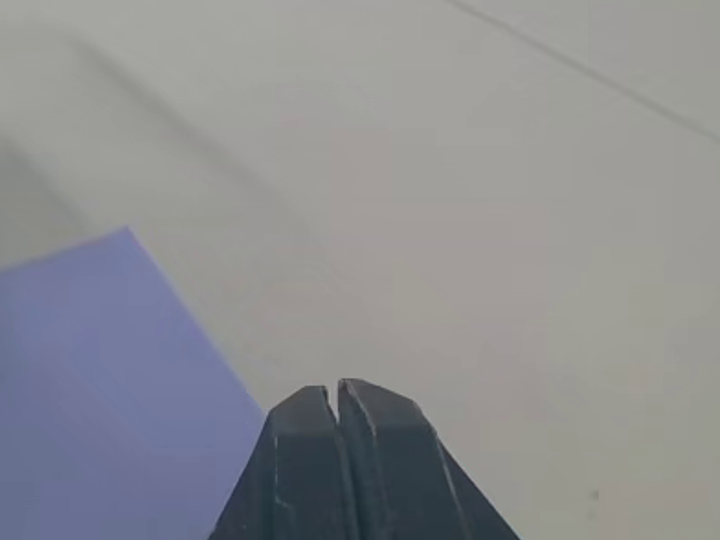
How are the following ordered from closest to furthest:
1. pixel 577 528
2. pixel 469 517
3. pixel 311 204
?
pixel 469 517 → pixel 577 528 → pixel 311 204

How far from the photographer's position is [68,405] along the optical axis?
0.11 m

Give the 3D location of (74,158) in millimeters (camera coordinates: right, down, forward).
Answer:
(-70, -27, 172)

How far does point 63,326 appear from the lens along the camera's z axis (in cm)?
12.8

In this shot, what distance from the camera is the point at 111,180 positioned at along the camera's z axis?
0.17 m

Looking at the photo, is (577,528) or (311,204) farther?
(311,204)

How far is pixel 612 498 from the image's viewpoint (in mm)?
123

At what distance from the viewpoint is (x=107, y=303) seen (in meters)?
0.14

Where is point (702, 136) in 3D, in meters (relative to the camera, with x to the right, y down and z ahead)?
(0.102, -0.039, 0.232)

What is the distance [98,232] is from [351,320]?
5.8cm

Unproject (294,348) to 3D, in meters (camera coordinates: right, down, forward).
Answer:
(-0.012, 0.015, 0.135)

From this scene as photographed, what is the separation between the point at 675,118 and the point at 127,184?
0.17 metres

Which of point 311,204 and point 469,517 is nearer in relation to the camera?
point 469,517

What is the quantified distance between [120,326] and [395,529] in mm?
84

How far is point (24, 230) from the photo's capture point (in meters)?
0.15

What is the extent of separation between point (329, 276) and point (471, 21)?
162mm

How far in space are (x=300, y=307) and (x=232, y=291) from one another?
0.01m

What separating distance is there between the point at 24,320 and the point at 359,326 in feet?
0.21

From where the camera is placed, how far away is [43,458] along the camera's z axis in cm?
10.5

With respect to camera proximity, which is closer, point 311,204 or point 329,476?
point 329,476

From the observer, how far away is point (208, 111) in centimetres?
20.0

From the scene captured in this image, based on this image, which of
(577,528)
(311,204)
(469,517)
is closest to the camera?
(469,517)

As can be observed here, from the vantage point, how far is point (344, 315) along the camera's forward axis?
14.5cm
